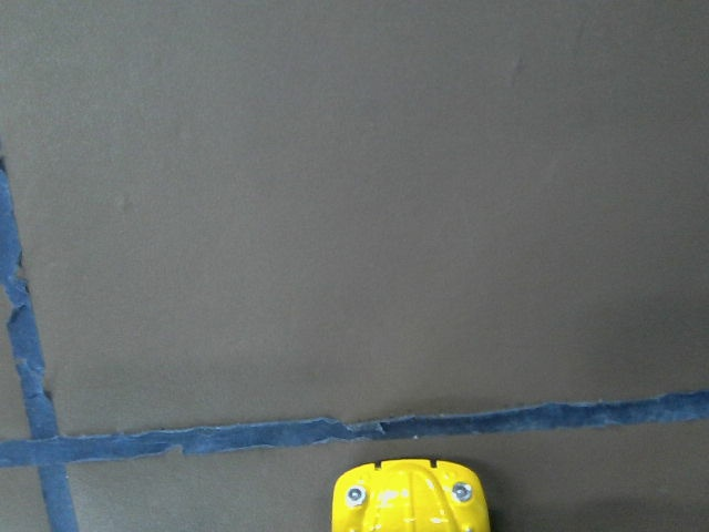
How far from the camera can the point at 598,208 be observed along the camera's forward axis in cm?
15.5

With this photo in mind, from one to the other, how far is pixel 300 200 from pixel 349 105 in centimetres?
3.2

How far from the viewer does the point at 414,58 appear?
0.150 metres

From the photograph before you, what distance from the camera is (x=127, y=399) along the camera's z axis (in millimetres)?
172

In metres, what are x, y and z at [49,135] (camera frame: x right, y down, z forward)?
(-0.095, -0.041, 0.159)

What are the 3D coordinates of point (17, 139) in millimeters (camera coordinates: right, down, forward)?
(-105, -40, 160)

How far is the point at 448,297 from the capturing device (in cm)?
16.1

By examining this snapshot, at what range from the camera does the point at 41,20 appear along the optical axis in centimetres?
15.4

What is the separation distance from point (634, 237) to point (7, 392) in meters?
0.209

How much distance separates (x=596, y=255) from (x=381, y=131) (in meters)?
0.075

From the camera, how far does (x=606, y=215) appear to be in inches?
6.09

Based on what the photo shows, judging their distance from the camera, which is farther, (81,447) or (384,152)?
(81,447)

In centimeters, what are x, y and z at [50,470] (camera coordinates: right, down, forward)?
(-10.5, 7.0, 17.7)

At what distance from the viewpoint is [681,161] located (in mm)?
151

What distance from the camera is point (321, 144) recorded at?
6.13 inches

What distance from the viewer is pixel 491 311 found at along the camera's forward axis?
6.34 inches

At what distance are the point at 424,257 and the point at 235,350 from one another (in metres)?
0.068

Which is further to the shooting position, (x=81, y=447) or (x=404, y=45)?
(x=81, y=447)

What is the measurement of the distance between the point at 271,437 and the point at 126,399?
0.164ft

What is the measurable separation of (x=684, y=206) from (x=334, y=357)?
0.380 feet
